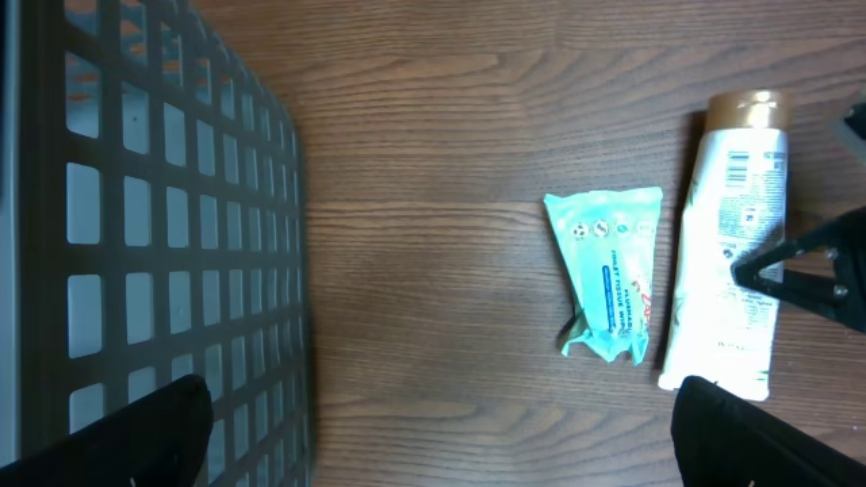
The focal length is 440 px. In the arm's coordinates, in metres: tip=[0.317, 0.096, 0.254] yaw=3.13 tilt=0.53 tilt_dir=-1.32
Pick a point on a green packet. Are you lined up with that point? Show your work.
Green packet: pixel (602, 221)
Spot straight below the gripper: (481, 306)
Error right in the image ≈ 0.090 m
Error up in the image ≈ 0.066 m
Image right, in the arm's axes = (cos(yaw), sin(yaw)) = (cos(3.13), sin(3.13)) = (-1.000, 0.012)
Image up, in the arm's axes = (-sin(yaw), cos(yaw)) = (-0.012, -1.000)
Move = error right · image right + error up · image up = 0.090 · (-1.000, 0.012) + 0.066 · (-0.012, -1.000) = (-0.091, -0.065) m
New position = tip + move = (0.317, 0.096) + (-0.091, -0.065) = (0.226, 0.031) m
Distance to move = √((-0.091)² + (-0.065)²) = 0.112 m
Lined up (within 0.02 m)? 0.112 ≥ 0.02, so no
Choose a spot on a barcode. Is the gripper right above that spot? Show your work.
Barcode: pixel (738, 157)
Spot straight below the gripper: (481, 306)
Error right in the image ≈ 0.174 m
Error up in the image ≈ 0.107 m
Image right, in the arm's axes = (cos(yaw), sin(yaw)) = (cos(3.13), sin(3.13)) = (-1.000, 0.012)
Image up, in the arm's axes = (-sin(yaw), cos(yaw)) = (-0.012, -1.000)
Move = error right · image right + error up · image up = 0.174 · (-1.000, 0.012) + 0.107 · (-0.012, -1.000) = (-0.175, -0.105) m
New position = tip + move = (0.317, 0.096) + (-0.175, -0.105) = (0.142, -0.009) m
Distance to move = √((-0.175)² + (-0.105)²) = 0.204 m
Lined up (within 0.02 m)? 0.204 ≥ 0.02, so no
